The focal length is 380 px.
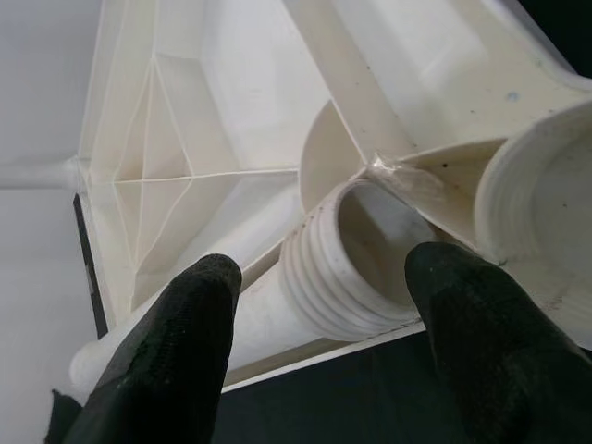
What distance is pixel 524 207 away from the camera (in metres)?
0.100

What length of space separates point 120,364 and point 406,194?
8.7cm

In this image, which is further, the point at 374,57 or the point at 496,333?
the point at 374,57

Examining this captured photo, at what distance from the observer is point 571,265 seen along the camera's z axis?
0.343 ft

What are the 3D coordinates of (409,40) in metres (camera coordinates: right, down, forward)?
(0.046, -0.076, 0.158)

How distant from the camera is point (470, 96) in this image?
13.4 cm

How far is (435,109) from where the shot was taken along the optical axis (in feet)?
0.482

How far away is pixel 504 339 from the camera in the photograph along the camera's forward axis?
2.40 inches

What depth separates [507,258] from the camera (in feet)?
0.320

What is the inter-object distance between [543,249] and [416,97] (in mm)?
80

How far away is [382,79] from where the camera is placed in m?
0.168

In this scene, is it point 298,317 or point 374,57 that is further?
point 374,57

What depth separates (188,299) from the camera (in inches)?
2.96

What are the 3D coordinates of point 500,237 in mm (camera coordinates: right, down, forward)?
(51, 4, 96)

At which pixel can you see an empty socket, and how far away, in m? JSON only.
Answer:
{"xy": [546, 213], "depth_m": 0.103}

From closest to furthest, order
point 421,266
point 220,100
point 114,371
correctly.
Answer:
point 114,371 → point 421,266 → point 220,100
